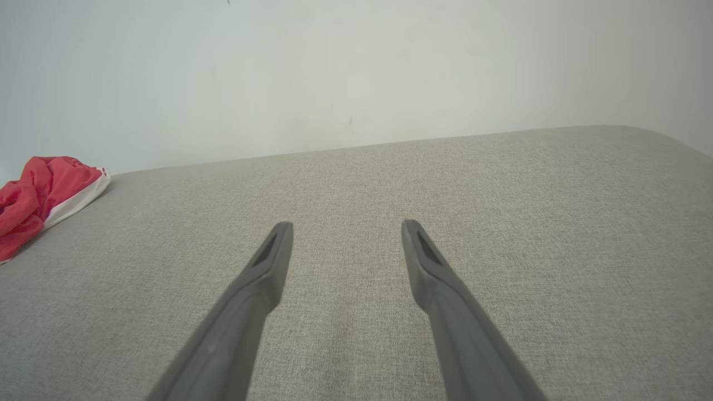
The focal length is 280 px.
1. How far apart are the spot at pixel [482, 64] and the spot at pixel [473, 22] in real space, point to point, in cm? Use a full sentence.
The spot at pixel [473, 22] lies at a distance from the spot at pixel [482, 64] of about 6.9 centimetres.
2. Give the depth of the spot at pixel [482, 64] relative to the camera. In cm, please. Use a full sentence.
The spot at pixel [482, 64] appears at a camera distance of 48.4 centimetres.
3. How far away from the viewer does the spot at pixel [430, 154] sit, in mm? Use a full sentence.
From the lens, the spot at pixel [430, 154] is about 355 millimetres away.
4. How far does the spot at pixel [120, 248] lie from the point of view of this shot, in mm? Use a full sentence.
The camera sees the spot at pixel [120, 248] at a depth of 284 millimetres.
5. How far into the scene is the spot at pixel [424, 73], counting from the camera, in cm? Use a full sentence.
Along the camera's viewing axis, the spot at pixel [424, 73] is 50.7 centimetres out.
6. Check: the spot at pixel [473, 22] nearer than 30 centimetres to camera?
no
